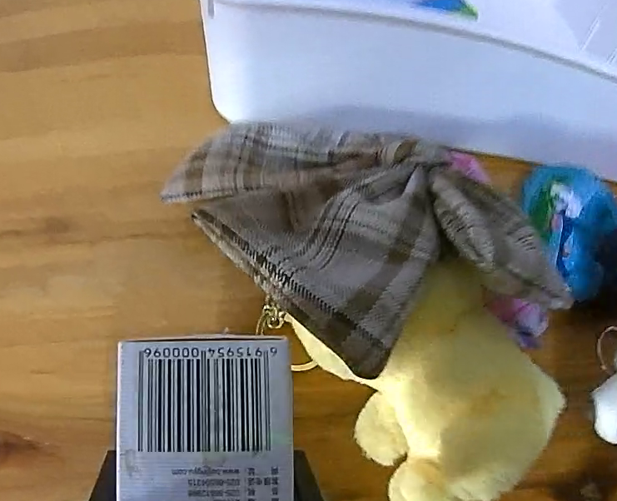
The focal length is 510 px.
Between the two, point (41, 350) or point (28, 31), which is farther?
point (28, 31)

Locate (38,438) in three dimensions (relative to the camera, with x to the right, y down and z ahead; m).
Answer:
(-0.119, 0.083, 0.195)

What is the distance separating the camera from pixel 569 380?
256mm

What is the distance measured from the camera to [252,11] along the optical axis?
216 mm

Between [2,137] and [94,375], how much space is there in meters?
0.176

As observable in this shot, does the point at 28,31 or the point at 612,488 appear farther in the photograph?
the point at 28,31

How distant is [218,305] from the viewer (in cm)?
24.2

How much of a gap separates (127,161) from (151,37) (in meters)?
0.122

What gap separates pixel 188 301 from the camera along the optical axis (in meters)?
0.240

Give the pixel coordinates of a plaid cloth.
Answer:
(351, 238)

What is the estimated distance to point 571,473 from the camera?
0.231 meters

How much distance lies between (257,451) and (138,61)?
309mm

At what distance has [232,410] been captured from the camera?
3.74 inches

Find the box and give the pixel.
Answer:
(206,446)

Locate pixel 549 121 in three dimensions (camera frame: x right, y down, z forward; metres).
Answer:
(0.148, -0.081, 0.279)

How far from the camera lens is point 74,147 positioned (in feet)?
0.919

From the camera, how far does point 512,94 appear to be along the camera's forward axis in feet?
0.858

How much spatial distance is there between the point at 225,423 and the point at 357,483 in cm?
14.0
